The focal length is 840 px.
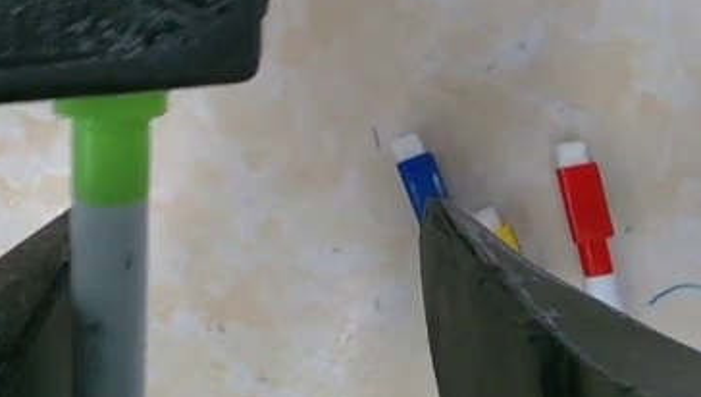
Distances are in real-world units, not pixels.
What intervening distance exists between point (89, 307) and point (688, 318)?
212 mm

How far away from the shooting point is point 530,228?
0.893ft

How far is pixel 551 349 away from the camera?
88mm

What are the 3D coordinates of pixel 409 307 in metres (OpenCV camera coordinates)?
(0.018, 0.035, 0.280)

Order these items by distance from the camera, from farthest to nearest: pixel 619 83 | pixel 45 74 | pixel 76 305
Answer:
pixel 619 83 → pixel 76 305 → pixel 45 74

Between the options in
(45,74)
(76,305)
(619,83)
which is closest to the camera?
(45,74)

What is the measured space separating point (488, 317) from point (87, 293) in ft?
0.156

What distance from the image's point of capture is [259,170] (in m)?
0.292

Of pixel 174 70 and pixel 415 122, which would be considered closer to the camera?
pixel 174 70

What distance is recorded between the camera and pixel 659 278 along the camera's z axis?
264 mm

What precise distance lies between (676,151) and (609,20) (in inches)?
1.81

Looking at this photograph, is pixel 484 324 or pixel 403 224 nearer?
pixel 484 324

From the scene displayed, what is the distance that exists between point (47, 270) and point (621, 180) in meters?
0.202

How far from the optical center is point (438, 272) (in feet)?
0.460

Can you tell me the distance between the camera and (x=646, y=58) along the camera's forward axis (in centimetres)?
26.6

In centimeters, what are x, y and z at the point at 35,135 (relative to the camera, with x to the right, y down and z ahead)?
(-12.1, -2.4, 31.1)

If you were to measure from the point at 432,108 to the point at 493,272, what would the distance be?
0.572ft

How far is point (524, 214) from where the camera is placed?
0.273 meters

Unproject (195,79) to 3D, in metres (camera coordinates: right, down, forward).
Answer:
(-0.016, -0.012, 0.083)

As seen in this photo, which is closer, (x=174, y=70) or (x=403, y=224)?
(x=174, y=70)

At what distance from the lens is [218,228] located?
0.294m

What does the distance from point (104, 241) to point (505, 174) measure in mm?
195

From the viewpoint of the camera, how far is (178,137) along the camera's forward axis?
299 millimetres
